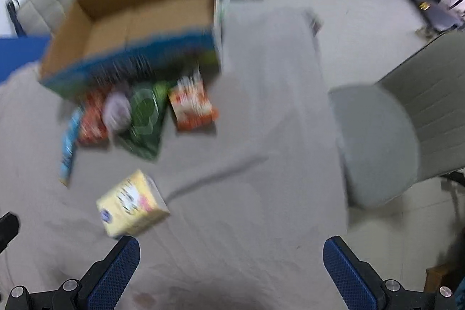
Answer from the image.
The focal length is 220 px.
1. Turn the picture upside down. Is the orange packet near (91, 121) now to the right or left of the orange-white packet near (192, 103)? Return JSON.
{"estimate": "right"}
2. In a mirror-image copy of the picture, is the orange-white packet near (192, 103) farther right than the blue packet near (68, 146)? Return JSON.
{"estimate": "no"}
